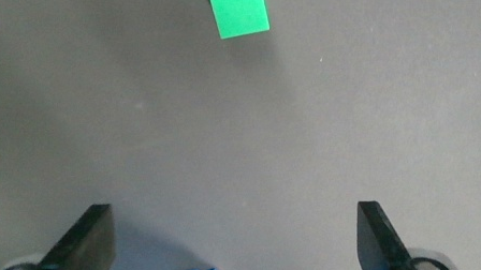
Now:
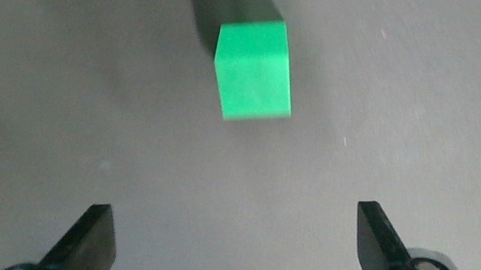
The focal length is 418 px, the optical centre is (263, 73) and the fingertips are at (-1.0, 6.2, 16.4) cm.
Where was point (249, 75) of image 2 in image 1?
[235, 1]
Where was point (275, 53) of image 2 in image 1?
out of view
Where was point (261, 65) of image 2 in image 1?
out of view
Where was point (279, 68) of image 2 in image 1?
out of view
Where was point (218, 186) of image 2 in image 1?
[229, 114]
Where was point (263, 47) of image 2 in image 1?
out of view
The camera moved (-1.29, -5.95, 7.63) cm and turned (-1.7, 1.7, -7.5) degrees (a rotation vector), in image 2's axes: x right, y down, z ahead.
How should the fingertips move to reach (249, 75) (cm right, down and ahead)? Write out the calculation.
Same point in image 1: (235, 1)
Lens distortion: small
Corrected for the turn = (235, 1) rotated by (1.7, -1.7, 7.5) degrees = (233, -16)
Shift in y = -16 − 75 = -91 px
Pixels from centre = -16 − 73 = -89 px
Depth = (focal length × move down − pixels from centre × move ahead) / shift = (418 × (-5.95) − (-89) × 7.63) / (-91) = (-2487.1 − (-679.07)) / (-91) = -1808.03 / (-91) = 19.9 cm
Right of the camera = (x − centre x) × depth / focal length = (249 − 263) × 19.9 / 418 = -0.7 cm
Down from the camera = (y − centre y) × depth / focal length = (75 − 73) × 19.9 / 418 = 0.1 cm
Offset = (right, down, depth) − fingertips = (-0.7, 0.1, 19.9) − (-1.0, 6.2, 16.4) = (0.3, -6.1, 3.5) cm
If I closed now, would that point be between the fingertips? no
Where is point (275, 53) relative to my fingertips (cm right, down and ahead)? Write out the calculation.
Same point in image 1: out of view, so can't triangulate
Estimated depth ≈ 19.6 cm
Right of the camera = (x − centre x) × depth / focal length = (275 − 263) × 19.6 / 418 = 0.6 cm
Down from the camera = (y − centre y) × depth / focal length = (53 − 73) × 19.6 / 418 = -0.9 cm
Offset = (right, down, depth) − fingertips = (0.6, -0.9, 19.6) − (-1.0, 6.2, 16.4) = (1.6, -7.1, 3.2) cm
If I closed now, would that point be between the fingertips? no
